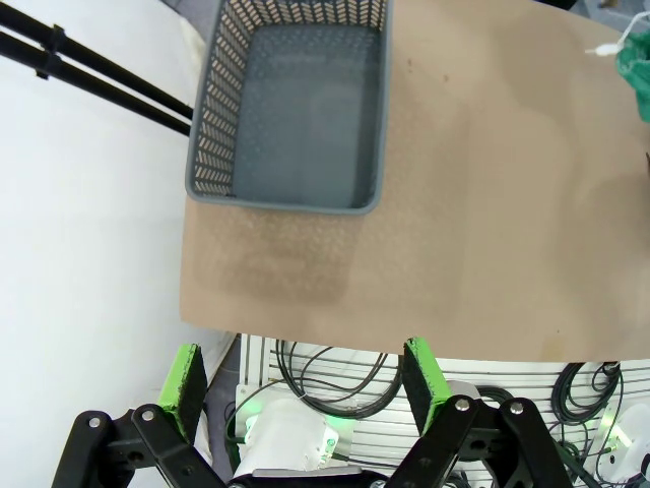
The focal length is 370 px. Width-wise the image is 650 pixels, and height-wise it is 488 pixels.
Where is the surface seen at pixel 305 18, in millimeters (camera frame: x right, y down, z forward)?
(-30, -344, 482)

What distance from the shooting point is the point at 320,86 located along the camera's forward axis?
0.501 meters

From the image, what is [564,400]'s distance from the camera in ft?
2.012

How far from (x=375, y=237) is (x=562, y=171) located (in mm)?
308

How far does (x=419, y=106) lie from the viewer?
1.604 feet

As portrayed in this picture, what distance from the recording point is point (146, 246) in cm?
85.6

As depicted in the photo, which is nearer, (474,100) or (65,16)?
(474,100)

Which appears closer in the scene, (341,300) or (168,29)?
(341,300)

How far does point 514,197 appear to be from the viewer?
0.480 m

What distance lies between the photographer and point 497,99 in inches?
18.66

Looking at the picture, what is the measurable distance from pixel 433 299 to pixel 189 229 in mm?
377

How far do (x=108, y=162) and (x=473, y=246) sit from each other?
0.768 meters

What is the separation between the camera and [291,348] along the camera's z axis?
0.657 metres

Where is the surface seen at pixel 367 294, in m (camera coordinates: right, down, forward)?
(0.059, 0.066, 0.513)

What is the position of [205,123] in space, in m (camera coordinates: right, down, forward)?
(-0.147, -0.151, 0.419)

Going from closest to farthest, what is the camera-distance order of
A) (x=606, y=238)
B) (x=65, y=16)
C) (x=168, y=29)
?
(x=606, y=238) → (x=65, y=16) → (x=168, y=29)

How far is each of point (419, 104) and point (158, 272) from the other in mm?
763

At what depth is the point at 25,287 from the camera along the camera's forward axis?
48.0 centimetres

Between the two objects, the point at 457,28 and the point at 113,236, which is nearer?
the point at 457,28

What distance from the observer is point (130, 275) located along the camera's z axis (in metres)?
0.783

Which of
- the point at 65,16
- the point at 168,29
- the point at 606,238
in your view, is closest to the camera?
the point at 606,238

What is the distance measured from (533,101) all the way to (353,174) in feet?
0.999

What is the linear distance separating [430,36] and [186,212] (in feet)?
1.519
